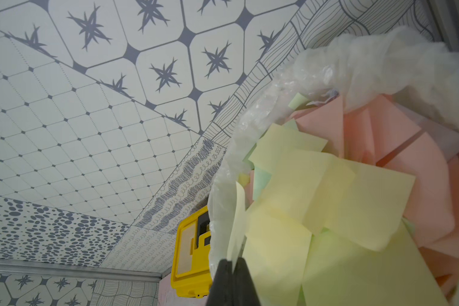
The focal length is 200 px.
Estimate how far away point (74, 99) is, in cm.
34.6
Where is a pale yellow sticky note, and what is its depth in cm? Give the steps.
Pixel: (365, 219)
Edges: (357, 243), (380, 167)
Apparent size = sqrt((380 - 357)^2 + (243 - 167)^2) = 79 px
Actual size: about 5.0 cm
Depth = focal length * actual size / apparent size = 200 * 5.0 / 79 = 12.7 cm
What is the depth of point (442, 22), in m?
0.307
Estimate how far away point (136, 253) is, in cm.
79.4
